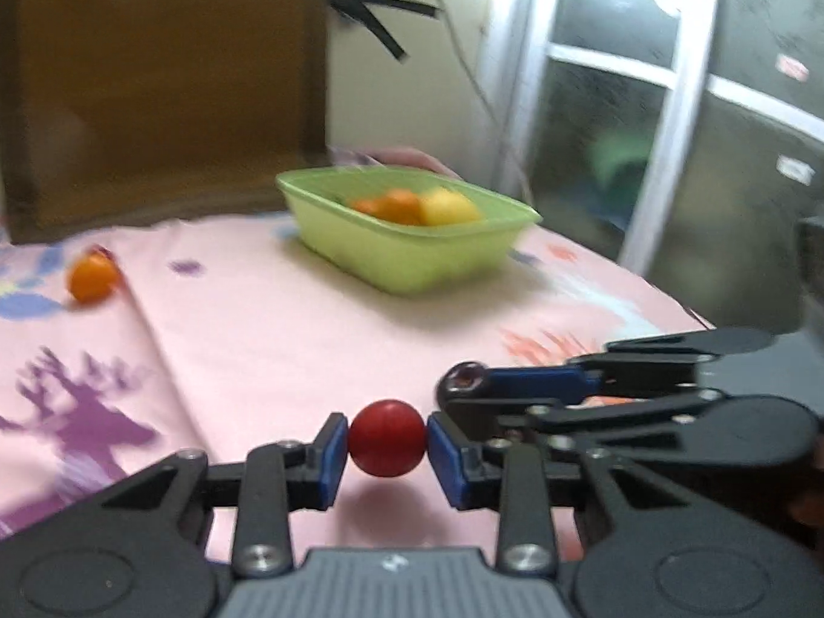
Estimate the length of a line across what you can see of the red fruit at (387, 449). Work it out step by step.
Real size: about 2.5 cm
Edges: (387, 400), (387, 477)
Size in pixels = 477 - 400 = 77 px
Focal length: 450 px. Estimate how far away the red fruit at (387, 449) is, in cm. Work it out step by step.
Distance = focal length * real size / size in pixels = 450 * 2.5 / 77 = 14.6 cm
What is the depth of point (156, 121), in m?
0.380
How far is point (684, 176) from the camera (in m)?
0.429
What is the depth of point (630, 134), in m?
0.506
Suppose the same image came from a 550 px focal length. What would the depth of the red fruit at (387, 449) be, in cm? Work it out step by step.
Distance = focal length * real size / size in pixels = 550 * 2.5 / 77 = 17.9 cm
